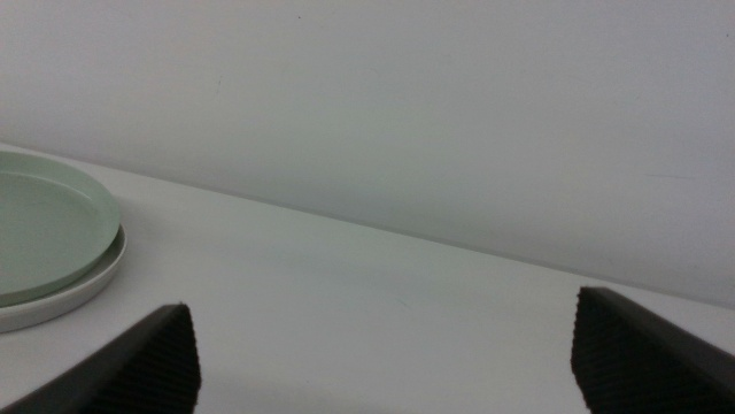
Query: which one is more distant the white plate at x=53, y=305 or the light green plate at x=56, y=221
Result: The light green plate
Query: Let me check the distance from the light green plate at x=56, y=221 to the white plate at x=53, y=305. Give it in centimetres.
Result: Approx. 12.1 cm
